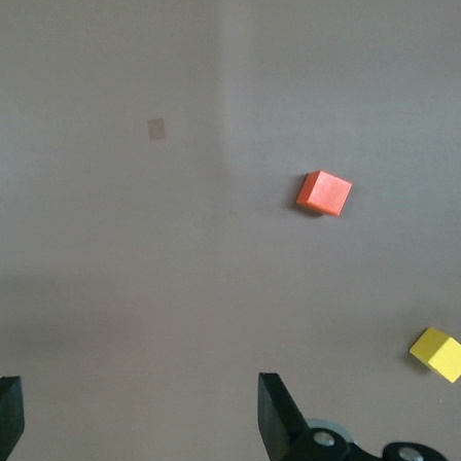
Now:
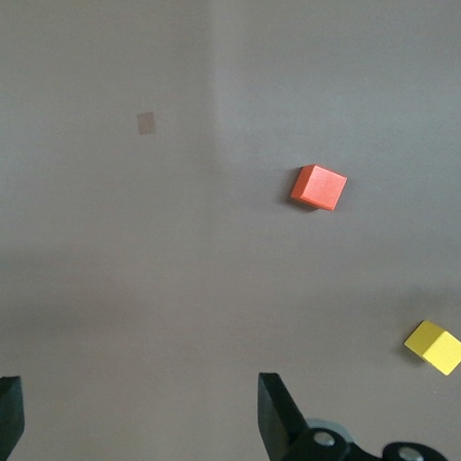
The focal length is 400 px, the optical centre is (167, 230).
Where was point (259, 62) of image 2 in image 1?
[267, 72]
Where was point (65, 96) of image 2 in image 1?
[78, 101]
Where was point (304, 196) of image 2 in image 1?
[310, 201]
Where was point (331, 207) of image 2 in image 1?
[337, 212]
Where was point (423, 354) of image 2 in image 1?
[428, 361]
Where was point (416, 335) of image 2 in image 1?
[421, 342]
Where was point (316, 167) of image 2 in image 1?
[322, 173]
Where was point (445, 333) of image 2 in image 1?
[450, 340]
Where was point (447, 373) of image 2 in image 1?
[452, 380]
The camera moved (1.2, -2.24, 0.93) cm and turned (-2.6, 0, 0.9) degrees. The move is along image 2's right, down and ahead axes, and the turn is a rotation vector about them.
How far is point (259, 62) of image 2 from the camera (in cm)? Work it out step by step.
In image 1: (267, 72)
Lens distortion: small
Corrected for the turn = (267, 72) rotated by (2.6, 0, -0.9) degrees = (266, 49)
Disparity in y = 49 - 62 = -13 px
Pixels from centre = 49 - 230 = -181 px
Depth = (focal length × move down - pixels from centre × move ahead) / disparity = (400 × (-2.24) - (-181) × 0.93) / (-13) = (-896 - (-168.33)) / (-13) = -727.67 / (-13) = 56.0 cm
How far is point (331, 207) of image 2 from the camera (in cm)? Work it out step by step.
In image 1: (337, 212)
Lens distortion: small
Corrected for the turn = (337, 212) rotated by (2.6, 0, -0.9) degrees = (337, 191)
Disparity in y = 191 - 207 = -16 px
Pixels from centre = 191 - 230 = -39 px
Depth = (focal length × move down - pixels from centre × move ahead) / disparity = (400 × (-2.24) - (-39) × 0.93) / (-16) = (-896 - (-36.27)) / (-16) = -859.73 / (-16) = 53.7 cm
